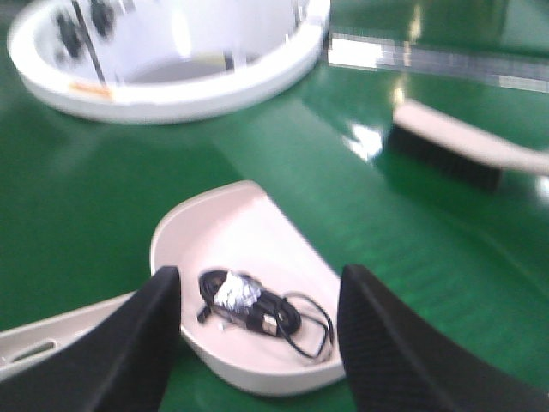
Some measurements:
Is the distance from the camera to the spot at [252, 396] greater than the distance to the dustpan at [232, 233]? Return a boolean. false
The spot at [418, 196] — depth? 50.0 cm
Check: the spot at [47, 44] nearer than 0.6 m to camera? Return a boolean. false
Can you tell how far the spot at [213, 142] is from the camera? 58.7 cm
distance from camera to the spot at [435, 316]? 38.8 cm
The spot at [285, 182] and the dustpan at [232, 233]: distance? 10.3 cm
